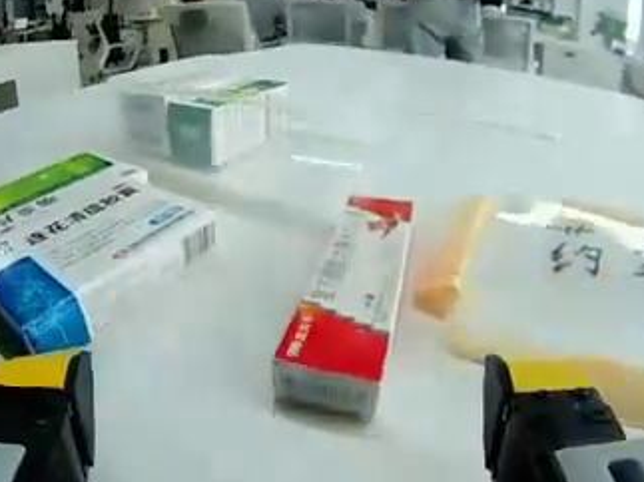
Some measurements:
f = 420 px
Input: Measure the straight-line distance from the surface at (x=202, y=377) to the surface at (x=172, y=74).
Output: Best guess: 29.2 inches.
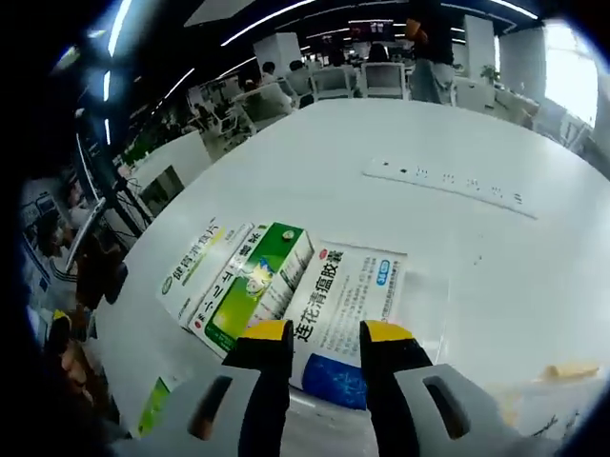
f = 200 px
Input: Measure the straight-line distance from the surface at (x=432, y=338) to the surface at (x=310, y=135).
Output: Best guess: 19.7 inches.
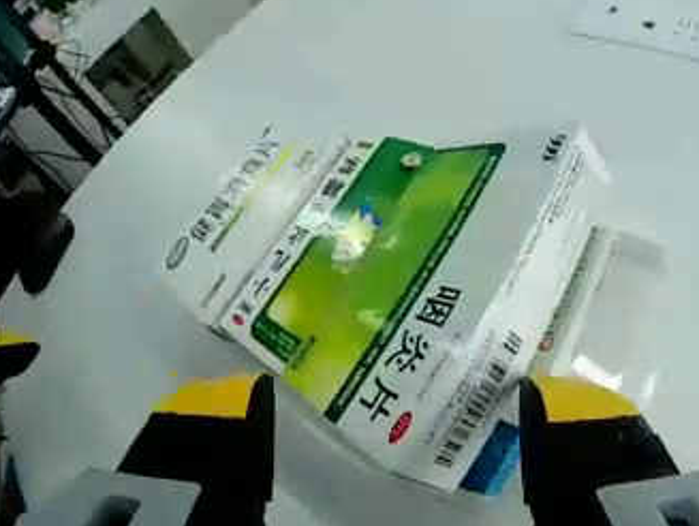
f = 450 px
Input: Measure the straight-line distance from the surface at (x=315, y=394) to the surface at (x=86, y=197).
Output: Best guess: 18.4 inches.
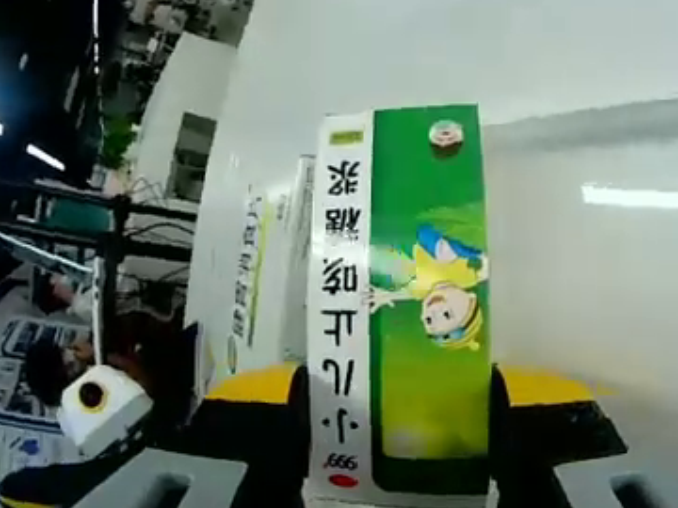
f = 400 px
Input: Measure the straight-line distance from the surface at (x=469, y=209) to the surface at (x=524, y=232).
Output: Best guess: 1.2 inches.
